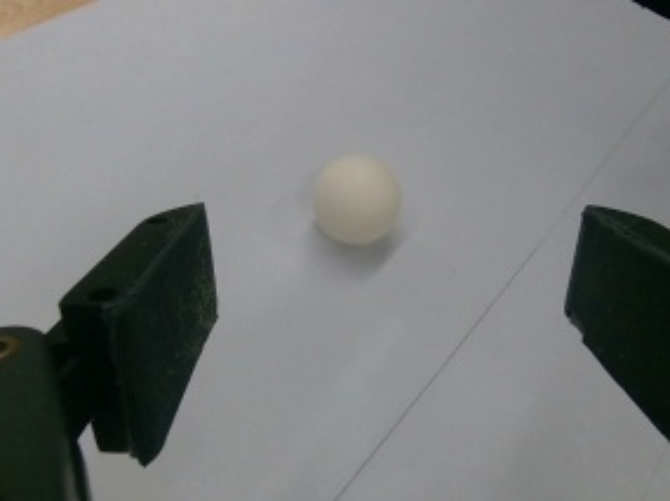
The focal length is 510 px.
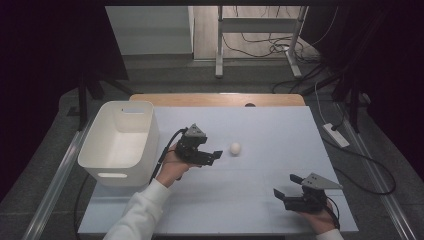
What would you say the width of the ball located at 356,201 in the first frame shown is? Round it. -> About 0.04 metres across.
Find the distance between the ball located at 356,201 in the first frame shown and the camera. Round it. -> Close to 0.22 metres.
